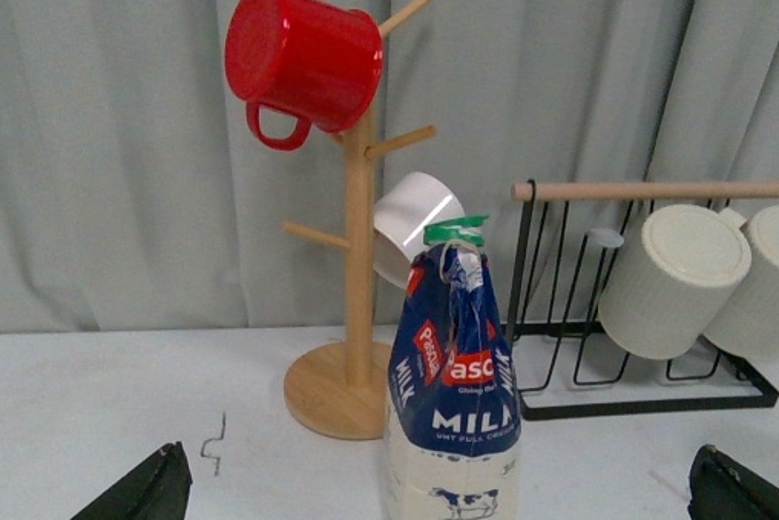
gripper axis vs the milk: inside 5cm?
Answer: No.
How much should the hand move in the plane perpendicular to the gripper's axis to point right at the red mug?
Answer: The offset is 4.8cm left and 2.7cm up.
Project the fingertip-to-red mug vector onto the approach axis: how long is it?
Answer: Close to 27.8cm.
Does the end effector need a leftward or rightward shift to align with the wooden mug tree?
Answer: Pretty sure it's left.
